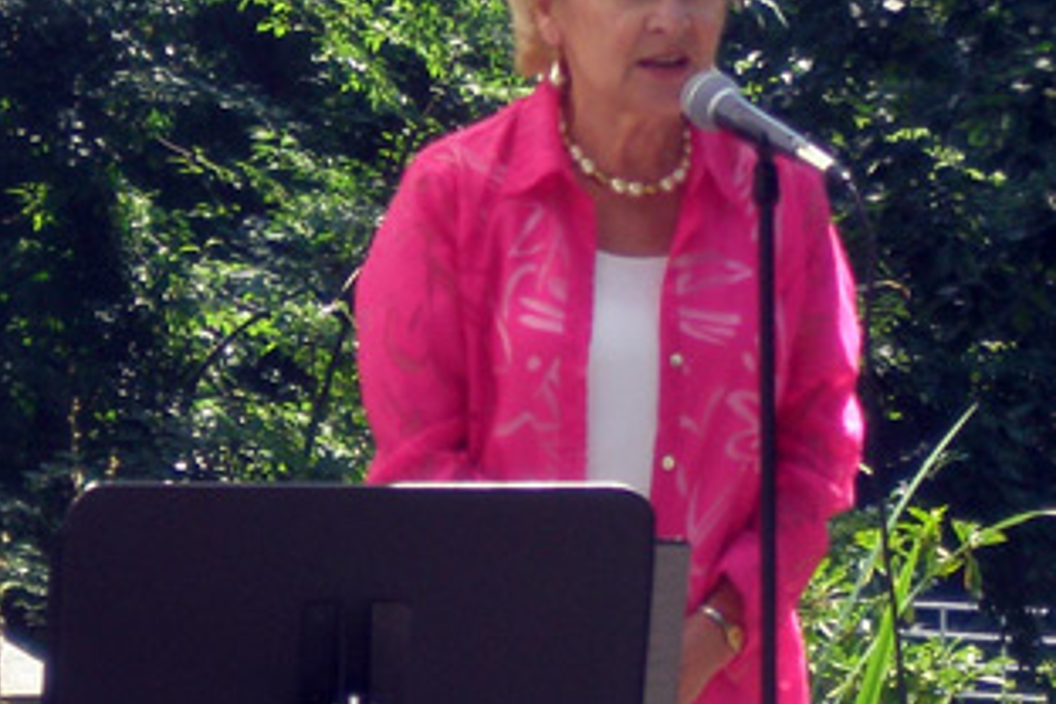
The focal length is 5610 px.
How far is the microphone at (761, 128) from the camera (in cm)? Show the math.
Opposite edges: (696, 75), (831, 178)
Physical size across the view ≈ 16.8 cm
Size in pixels = √((831 − 696)² + (178 − 75)²) = 170 px
Depth = focal length × physical size ÷ size in pixels = 5610 × 16.8 ÷ 170 = 554.4 cm
